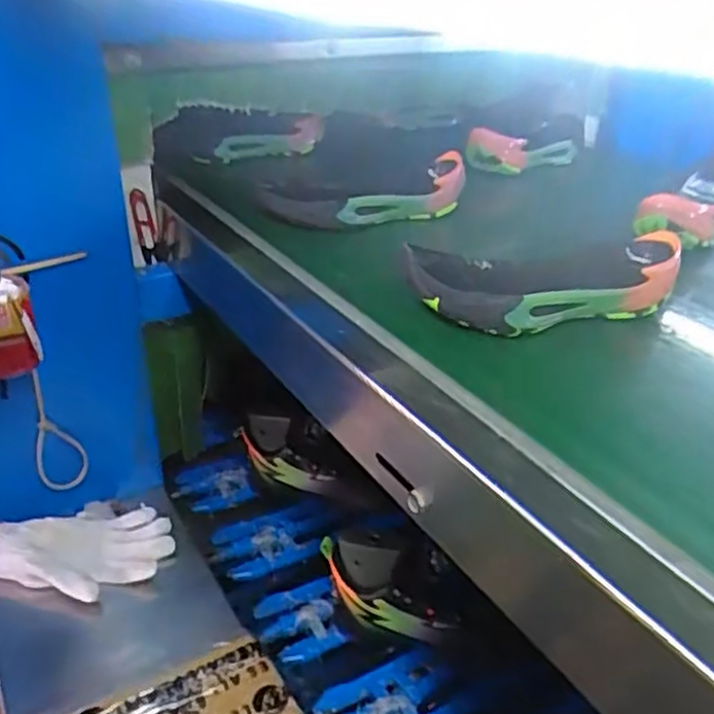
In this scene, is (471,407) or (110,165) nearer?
(471,407)

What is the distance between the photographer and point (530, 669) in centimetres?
71.1

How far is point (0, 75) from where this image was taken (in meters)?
0.71

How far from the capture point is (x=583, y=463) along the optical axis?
0.44 m

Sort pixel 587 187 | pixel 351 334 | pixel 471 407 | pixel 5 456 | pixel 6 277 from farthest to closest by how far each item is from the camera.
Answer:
pixel 587 187
pixel 5 456
pixel 6 277
pixel 351 334
pixel 471 407

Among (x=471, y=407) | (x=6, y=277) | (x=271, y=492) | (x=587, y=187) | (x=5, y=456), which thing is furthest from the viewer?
(x=587, y=187)

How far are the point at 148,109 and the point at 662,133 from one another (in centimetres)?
73.0

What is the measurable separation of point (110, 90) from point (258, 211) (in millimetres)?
195

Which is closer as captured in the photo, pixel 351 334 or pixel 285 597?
pixel 351 334

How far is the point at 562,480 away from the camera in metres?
0.40

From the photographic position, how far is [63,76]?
0.71m

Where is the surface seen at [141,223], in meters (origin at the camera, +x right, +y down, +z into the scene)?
(-0.252, -0.156, 0.828)

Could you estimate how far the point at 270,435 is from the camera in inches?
37.85

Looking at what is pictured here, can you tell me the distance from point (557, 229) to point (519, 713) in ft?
2.46

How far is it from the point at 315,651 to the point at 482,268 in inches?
18.17

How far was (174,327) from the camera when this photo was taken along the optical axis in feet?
2.91

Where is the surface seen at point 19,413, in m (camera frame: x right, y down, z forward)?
(-0.384, 0.064, 0.806)

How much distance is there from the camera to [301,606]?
81.7 centimetres

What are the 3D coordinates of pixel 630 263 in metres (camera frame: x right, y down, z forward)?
(0.243, -0.083, 0.630)

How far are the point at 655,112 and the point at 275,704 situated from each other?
90.1 centimetres

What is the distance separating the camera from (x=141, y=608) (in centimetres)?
80.3

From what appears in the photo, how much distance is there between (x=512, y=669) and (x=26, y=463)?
23.41 inches

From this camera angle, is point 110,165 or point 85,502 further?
point 85,502
